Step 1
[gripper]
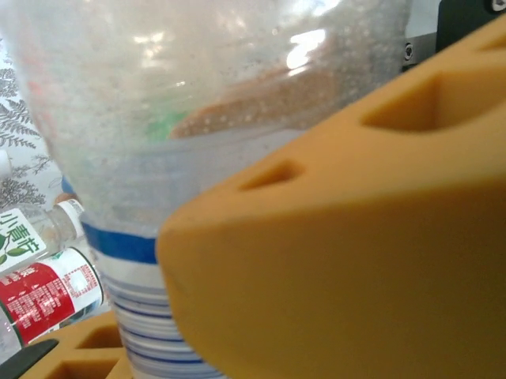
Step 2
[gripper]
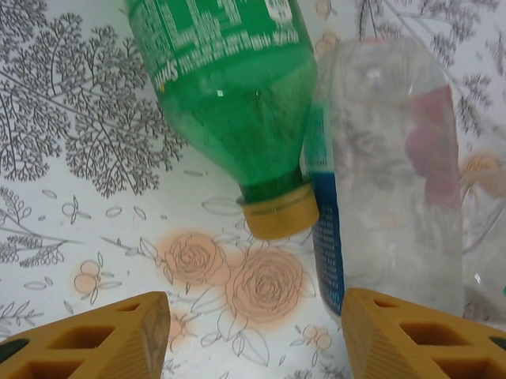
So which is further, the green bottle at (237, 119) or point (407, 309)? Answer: green bottle at (237, 119)
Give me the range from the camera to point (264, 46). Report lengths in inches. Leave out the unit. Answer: 3.7
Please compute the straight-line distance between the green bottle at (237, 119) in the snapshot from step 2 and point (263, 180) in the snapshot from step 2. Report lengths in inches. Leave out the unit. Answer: 1.0
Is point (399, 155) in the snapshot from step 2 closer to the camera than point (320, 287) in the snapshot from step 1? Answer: Nope.
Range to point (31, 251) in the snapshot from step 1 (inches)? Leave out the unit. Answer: 10.8
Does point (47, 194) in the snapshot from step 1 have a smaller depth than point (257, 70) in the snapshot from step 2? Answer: Nope.
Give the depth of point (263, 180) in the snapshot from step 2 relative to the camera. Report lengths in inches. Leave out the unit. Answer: 4.6
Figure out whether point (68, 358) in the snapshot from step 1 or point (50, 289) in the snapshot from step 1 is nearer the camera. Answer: point (68, 358) in the snapshot from step 1
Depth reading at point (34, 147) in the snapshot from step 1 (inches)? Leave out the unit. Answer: 14.9
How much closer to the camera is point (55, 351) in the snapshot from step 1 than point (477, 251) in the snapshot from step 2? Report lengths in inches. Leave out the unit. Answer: 3.5
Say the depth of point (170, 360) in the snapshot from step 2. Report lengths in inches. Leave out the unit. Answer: 6.3
